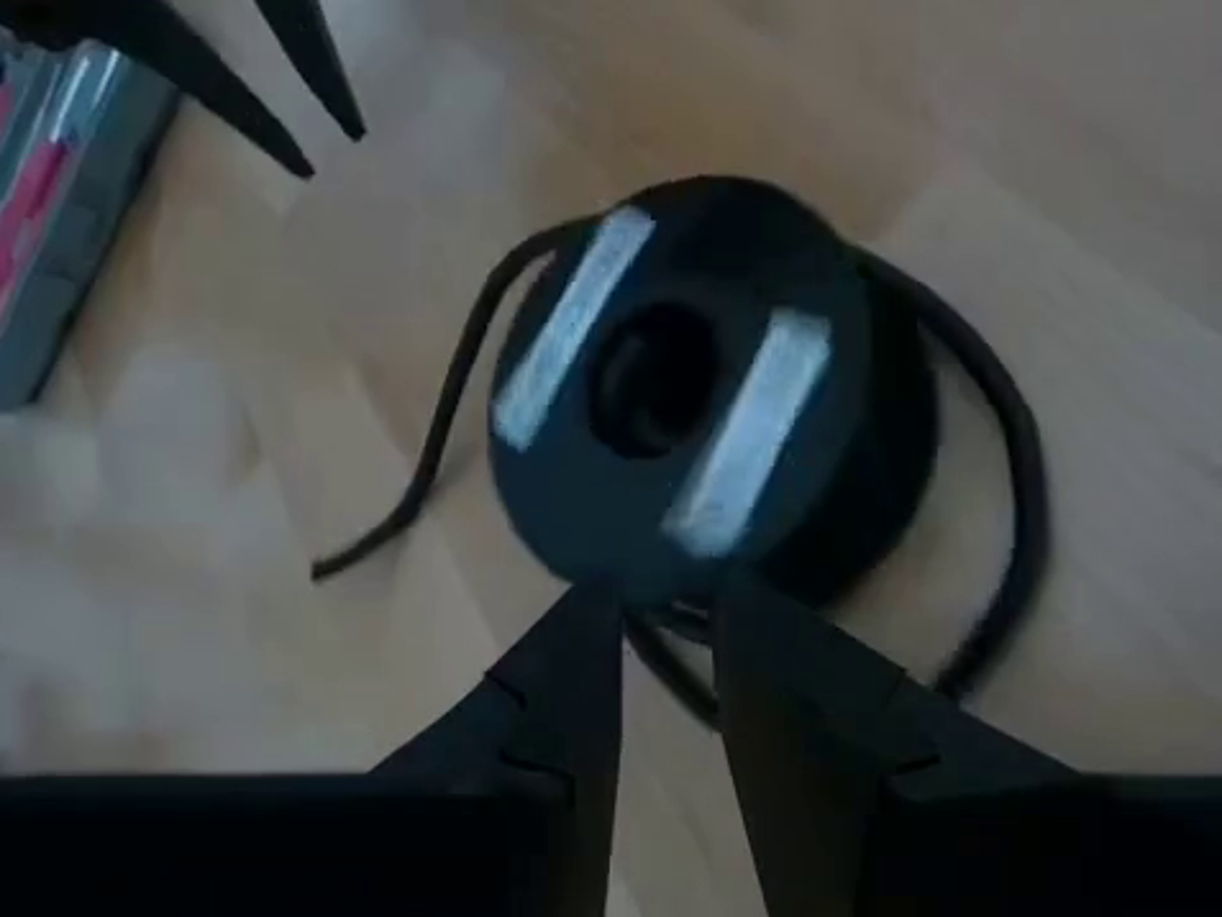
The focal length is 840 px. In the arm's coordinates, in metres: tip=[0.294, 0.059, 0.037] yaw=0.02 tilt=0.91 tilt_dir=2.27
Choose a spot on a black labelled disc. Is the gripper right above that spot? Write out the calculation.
Black labelled disc: at (739, 262)
Going straight down, the gripper lands at: (702, 606)
Gap right in the image ≈ 0.009 m
Gap up in the image ≈ 0.050 m
Image right, in the arm's axes = (cos(yaw), sin(yaw)) = (cos(0.02), sin(0.02)) = (1.000, 0.020)
Image up, in the arm's axes = (-sin(yaw), cos(yaw)) = (-0.020, 1.000)
Move = gap right * image right + gap up * image up = 0.009 * (1.000, 0.020) + 0.050 * (-0.020, 1.000) = (0.008, 0.050) m
Goal = tip + move = (0.294, 0.059) + (0.008, 0.050) = (0.302, 0.109) m
Length of the move = sqrt(0.008^2 + 0.050^2) = 0.051 m
Lined up (within 0.02 m)? 0.051 >= 0.02, so no
